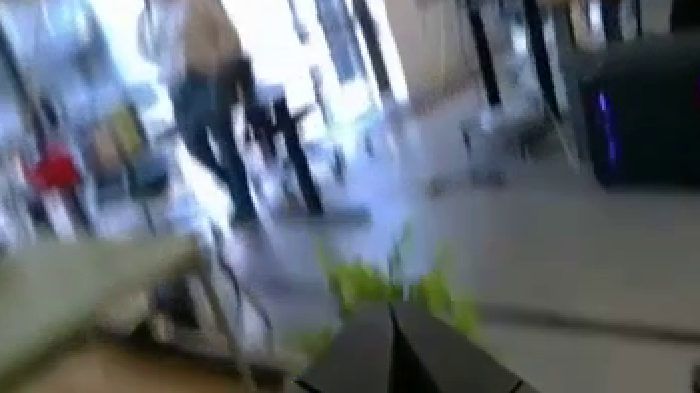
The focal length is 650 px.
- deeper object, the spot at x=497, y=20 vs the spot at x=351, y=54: The spot at x=351, y=54
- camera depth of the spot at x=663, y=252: 7.5 ft
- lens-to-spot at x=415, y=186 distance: 12.1 ft
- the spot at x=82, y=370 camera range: 2.3 ft
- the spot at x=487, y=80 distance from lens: 13.7 ft
